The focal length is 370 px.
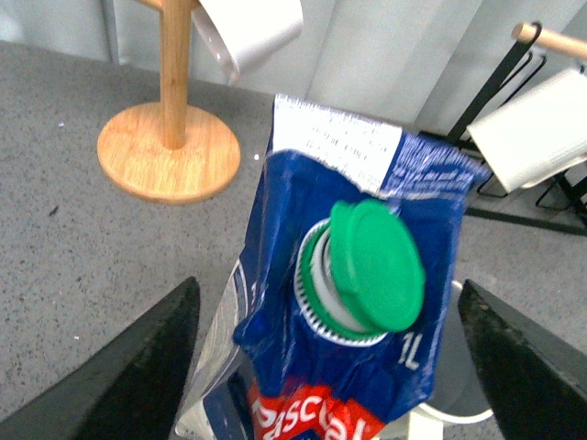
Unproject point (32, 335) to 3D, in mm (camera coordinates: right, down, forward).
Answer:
(-164, 69, 229)

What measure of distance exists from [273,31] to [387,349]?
0.817 feet

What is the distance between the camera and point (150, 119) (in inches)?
14.15

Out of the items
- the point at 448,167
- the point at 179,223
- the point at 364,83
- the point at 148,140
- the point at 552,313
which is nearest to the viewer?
the point at 448,167

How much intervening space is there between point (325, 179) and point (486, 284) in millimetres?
341

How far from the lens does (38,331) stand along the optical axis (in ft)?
0.757

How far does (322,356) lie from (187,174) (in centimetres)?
27.7

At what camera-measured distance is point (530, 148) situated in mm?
339

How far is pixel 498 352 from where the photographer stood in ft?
0.275

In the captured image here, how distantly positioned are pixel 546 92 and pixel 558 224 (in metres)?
0.209

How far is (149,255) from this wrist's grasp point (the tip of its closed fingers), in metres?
0.220

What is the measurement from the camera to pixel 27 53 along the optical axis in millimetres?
389

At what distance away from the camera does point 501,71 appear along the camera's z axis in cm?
35.0

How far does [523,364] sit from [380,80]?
1.459 ft

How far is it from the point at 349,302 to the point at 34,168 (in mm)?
329

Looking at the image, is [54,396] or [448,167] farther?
[448,167]

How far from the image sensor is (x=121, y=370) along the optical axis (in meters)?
0.066

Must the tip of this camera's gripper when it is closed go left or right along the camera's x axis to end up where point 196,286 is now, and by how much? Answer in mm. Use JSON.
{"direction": "left", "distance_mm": 36}

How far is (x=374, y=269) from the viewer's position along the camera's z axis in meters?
0.079

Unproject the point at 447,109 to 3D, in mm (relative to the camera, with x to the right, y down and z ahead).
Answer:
(220, -166, 521)

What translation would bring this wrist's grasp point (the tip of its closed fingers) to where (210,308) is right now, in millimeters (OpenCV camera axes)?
(-72, 43, 171)

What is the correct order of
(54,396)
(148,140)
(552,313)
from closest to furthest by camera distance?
(54,396) < (148,140) < (552,313)

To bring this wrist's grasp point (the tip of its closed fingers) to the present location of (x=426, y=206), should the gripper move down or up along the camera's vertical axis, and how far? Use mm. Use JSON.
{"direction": "up", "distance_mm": 24}

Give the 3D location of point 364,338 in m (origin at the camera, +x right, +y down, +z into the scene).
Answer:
(0.016, 0.025, 0.083)

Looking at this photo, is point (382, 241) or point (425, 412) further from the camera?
point (425, 412)

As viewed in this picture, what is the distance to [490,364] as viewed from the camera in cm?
8.7
